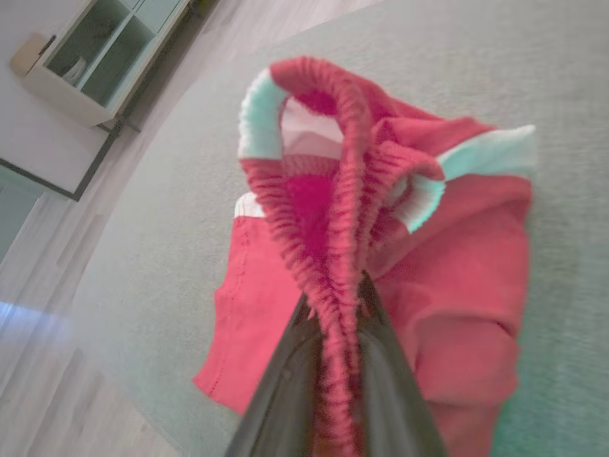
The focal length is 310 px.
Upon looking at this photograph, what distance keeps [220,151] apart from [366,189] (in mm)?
309

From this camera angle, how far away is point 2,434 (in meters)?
1.268

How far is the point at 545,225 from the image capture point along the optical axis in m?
0.135

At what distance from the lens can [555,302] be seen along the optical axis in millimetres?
121

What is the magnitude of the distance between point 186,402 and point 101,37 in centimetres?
219.4

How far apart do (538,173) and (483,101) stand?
2.46 inches

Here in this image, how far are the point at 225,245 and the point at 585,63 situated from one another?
275mm

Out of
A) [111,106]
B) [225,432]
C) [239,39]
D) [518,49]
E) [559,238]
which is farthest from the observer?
[111,106]

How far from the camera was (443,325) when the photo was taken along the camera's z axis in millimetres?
111

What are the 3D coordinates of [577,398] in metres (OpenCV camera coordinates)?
(0.107, 0.067, 0.105)

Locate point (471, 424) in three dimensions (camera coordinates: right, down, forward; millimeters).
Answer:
(63, 74, 106)

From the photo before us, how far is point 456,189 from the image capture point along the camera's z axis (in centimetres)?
12.6

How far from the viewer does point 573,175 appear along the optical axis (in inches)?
5.38

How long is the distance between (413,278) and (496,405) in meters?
0.060

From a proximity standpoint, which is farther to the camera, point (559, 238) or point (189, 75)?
point (189, 75)

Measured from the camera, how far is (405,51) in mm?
252

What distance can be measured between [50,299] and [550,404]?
78.69 inches

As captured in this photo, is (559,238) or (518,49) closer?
(559,238)

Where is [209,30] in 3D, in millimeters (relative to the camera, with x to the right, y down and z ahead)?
(-567, -1186, 2003)

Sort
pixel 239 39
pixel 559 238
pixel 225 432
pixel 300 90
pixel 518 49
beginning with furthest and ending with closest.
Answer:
1. pixel 239 39
2. pixel 225 432
3. pixel 518 49
4. pixel 559 238
5. pixel 300 90

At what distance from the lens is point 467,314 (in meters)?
0.110

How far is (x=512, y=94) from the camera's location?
0.175 metres

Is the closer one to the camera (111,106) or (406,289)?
(406,289)
